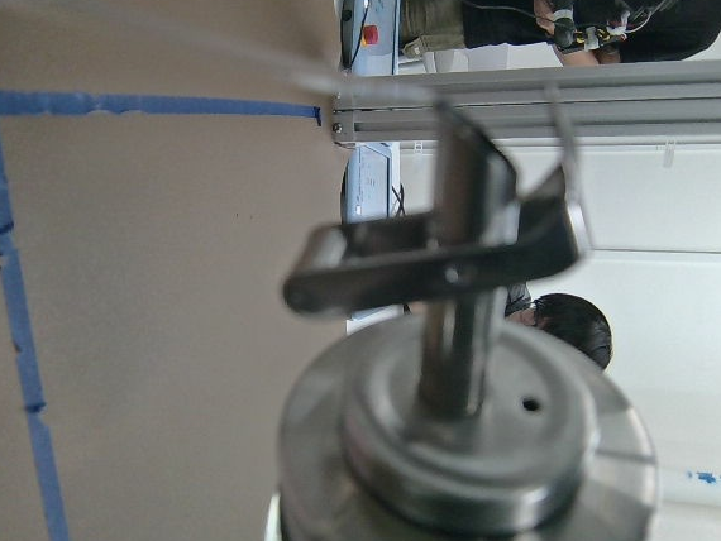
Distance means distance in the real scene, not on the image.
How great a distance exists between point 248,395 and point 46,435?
0.190 metres

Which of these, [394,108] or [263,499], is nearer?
[263,499]

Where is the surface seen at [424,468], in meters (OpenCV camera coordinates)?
(0.014, 0.044, 0.131)

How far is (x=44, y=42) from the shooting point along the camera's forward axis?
25.2 centimetres

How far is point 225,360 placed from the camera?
40.8 cm

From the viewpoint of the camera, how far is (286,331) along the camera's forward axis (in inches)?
19.82

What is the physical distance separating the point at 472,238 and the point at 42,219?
0.208 meters

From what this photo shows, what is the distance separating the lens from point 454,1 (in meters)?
1.441

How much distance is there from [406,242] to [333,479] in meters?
0.061

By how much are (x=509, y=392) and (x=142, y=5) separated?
0.281m

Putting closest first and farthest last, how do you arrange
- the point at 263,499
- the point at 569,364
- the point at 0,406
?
the point at 569,364
the point at 0,406
the point at 263,499

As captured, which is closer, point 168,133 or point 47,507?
point 47,507

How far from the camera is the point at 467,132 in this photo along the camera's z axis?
0.394ft

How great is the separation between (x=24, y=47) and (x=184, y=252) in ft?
0.469

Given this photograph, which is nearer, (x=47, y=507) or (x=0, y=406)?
(x=0, y=406)

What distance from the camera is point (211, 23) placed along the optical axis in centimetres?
37.3

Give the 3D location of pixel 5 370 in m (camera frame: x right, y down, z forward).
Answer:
(-0.144, 0.041, 0.241)

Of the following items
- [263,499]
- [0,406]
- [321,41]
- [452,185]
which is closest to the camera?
[452,185]

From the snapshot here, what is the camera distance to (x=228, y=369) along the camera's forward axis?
412 millimetres

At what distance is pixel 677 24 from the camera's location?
1.282 meters

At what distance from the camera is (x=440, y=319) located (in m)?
0.136

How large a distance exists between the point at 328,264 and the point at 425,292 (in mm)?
26

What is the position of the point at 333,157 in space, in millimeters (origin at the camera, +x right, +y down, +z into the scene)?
(-27, -114, 590)
